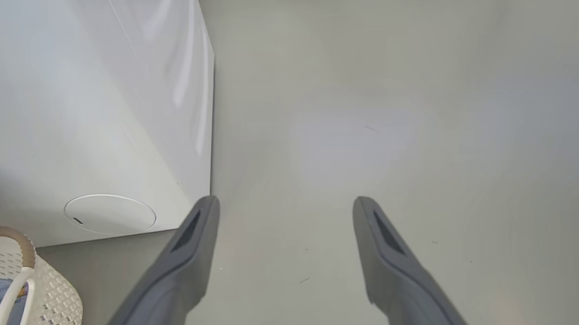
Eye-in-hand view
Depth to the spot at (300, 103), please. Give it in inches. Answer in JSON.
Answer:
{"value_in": 25.0}
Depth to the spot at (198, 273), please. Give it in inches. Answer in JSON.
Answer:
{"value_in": 3.0}
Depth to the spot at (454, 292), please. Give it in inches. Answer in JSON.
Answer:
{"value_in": 16.2}
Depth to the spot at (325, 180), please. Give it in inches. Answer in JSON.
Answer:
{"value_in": 20.7}
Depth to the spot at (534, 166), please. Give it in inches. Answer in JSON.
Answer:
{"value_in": 19.7}
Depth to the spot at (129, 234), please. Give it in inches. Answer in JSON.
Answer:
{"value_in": 19.3}
